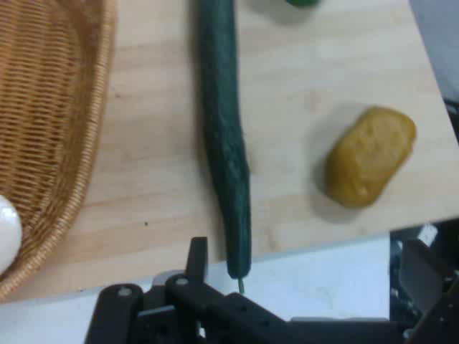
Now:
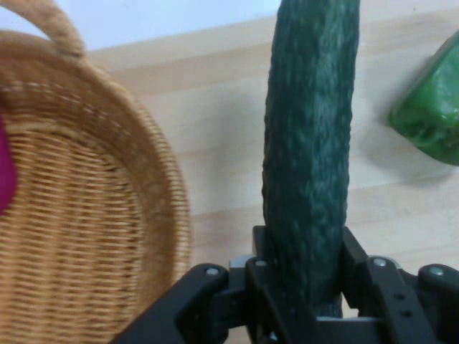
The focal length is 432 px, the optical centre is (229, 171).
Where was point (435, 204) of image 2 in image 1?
[301, 39]
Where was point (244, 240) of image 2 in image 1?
[162, 65]
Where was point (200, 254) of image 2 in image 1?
[127, 74]
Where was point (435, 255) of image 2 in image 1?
[301, 73]
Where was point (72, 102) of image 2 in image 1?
out of view
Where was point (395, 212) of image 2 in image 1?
[273, 44]
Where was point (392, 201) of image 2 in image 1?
[271, 37]
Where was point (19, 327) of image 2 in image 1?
out of view
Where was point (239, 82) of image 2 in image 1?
out of view
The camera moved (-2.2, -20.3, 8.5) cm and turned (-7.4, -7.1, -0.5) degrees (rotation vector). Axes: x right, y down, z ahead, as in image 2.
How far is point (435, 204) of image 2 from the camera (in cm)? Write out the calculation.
In image 1: (301, 39)
Lens distortion: small
Without the rotation = (301, 39) rotated by (7.4, 7.1, 0.5) degrees = (364, -29)
Disparity in y = -29 − 204 = -233 px
Pixels from centre = -29 − 171 = -200 px
Depth = (focal length × move down − pixels from centre × move ahead) ÷ disparity = (432 × (-20.3) − (-200) × 8.5) ÷ (-233) = (-8769.6 − (-1700)) ÷ (-233) = -7069.6 ÷ (-233) = 30.3 cm
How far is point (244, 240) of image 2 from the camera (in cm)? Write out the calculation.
In image 1: (162, 65)
Lens distortion: small
Without the rotation = (162, 65) rotated by (7.4, 7.1, 0.5) degrees = (216, 5)
Disparity in y = 5 − 240 = -235 px
Pixels from centre = 5 − 171 = -166 px
Depth = (focal length × move down − pixels from centre × move ahead) ÷ disparity = (432 × (-20.3) − (-166) × 8.5) ÷ (-235) = (-8769.6 − (-1411)) ÷ (-235) = -7358.6 ÷ (-235) = 31.3 cm
